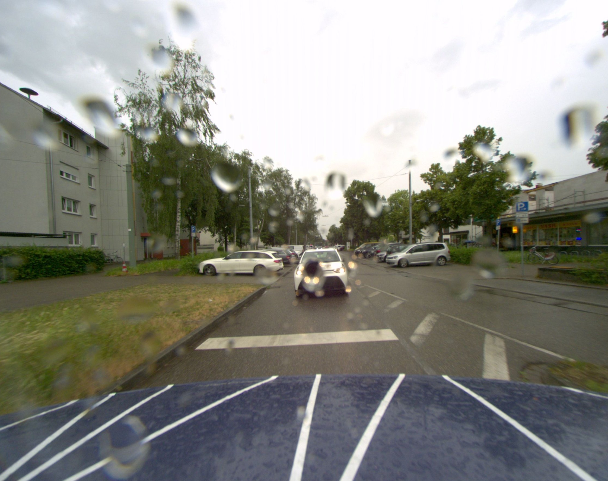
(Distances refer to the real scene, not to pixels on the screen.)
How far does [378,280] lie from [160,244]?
27328 millimetres

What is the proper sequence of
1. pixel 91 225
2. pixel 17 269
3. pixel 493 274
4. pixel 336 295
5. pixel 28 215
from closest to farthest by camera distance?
pixel 336 295 → pixel 493 274 → pixel 17 269 → pixel 28 215 → pixel 91 225

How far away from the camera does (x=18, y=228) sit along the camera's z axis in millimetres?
18538

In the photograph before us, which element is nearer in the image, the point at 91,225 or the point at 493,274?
the point at 493,274

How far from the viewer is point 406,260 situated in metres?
16.4

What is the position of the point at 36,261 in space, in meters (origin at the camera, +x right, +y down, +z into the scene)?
(-13.30, 1.06, 13.26)

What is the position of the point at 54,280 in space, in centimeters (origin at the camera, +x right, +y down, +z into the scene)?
(-1301, 214, 1381)

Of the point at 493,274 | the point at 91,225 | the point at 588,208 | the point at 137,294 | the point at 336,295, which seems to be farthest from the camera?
the point at 91,225

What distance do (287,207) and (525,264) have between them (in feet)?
126

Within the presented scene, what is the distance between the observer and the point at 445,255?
1630 centimetres

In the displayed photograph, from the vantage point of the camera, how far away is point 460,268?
14.9m

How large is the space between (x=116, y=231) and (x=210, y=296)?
22077mm

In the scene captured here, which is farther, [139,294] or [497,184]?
[497,184]

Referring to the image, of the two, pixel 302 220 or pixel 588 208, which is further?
pixel 302 220

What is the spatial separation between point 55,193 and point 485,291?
27623mm

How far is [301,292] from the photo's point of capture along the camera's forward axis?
23.9ft

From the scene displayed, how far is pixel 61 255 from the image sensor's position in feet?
47.8

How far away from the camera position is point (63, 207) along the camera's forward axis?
66.9 feet

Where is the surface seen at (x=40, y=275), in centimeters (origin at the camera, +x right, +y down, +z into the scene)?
(-1344, 185, 1358)

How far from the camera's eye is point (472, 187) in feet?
68.6

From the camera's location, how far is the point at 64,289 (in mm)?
10836

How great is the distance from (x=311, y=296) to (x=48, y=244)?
16.4 meters

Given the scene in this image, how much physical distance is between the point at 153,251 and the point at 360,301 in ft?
96.5
